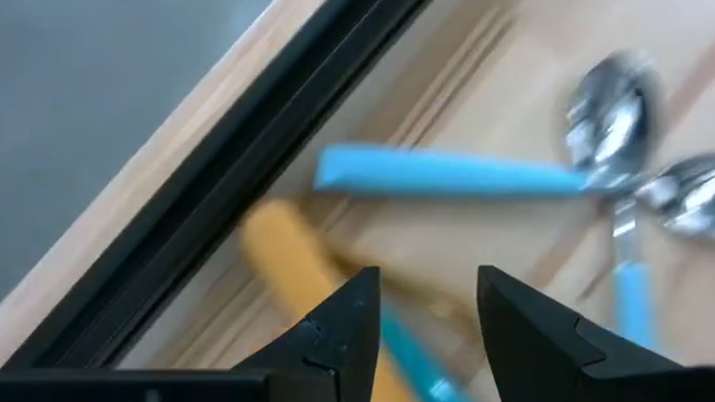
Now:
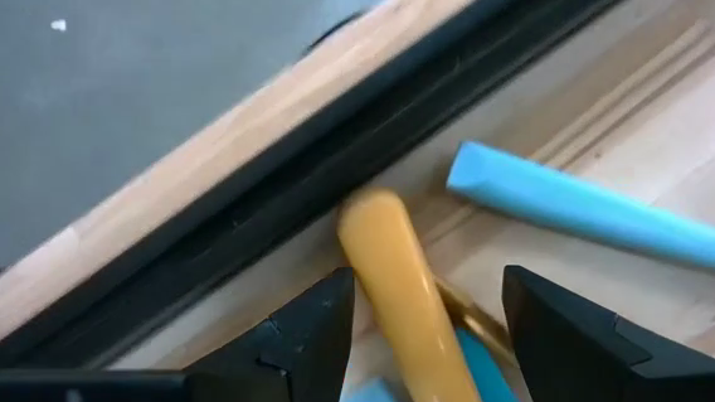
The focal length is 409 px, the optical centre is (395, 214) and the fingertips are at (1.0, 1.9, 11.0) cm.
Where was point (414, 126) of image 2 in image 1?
[279, 143]
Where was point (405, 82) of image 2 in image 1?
[264, 105]
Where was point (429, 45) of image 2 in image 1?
[276, 71]
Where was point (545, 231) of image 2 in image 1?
[414, 201]
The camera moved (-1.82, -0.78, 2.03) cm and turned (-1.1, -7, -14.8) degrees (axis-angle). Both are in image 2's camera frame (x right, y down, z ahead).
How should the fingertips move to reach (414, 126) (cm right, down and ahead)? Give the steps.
Same point in image 1: (279, 143)
Lens distortion: small
Corrected for the turn = (279, 143) rotated by (1.1, 7, 14.8) degrees = (353, 116)
Disparity in x = 353 - 414 = -61 px
Pixels from centre = 353 - 395 = -42 px
Depth = (focal length * move right - pixels from centre * move ahead) / disparity = (409 * (-1.82) - (-42) * 2.03) / (-61) = (-744.38 - (-85.26)) / (-61) = -659.12 / (-61) = 10.8 cm
Right of the camera = (x - centre x) * depth / focal length = (414 - 395) * 10.8 / 409 = 0.5 cm
Down from the camera = (y - centre y) * depth / focal length = (126 - 214) * 10.8 / 409 = -2.3 cm
From the fingertips = (right, down, depth) - fingertips = (0.5, -2.3, 10.8) - (1.0, 1.9, 11.0) = (-0.5, -4.2, -0.2) cm
Between the fingers? no
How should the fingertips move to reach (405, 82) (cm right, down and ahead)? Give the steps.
Same point in image 1: (264, 105)
Lens distortion: small
Corrected for the turn = (264, 105) rotated by (1.1, 7, 14.8) degrees = (348, 77)
Disparity in x = 348 - 405 = -57 px
Pixels from centre = 348 - 395 = -47 px
Depth = (focal length * move right - pixels from centre * move ahead) / disparity = (409 * (-1.82) - (-47) * 2.03) / (-57) = (-744.38 - (-95.41)) / (-57) = -648.97 / (-57) = 11.4 cm
Right of the camera = (x - centre x) * depth / focal length = (405 - 395) * 11.4 / 409 = 0.3 cm
Down from the camera = (y - centre y) * depth / focal length = (82 - 214) * 11.4 / 409 = -3.7 cm
From the fingertips = (right, down, depth) - fingertips = (0.3, -3.7, 11.4) - (1.0, 1.9, 11.0) = (-0.7, -5.6, 0.4) cm
Between the fingers? no
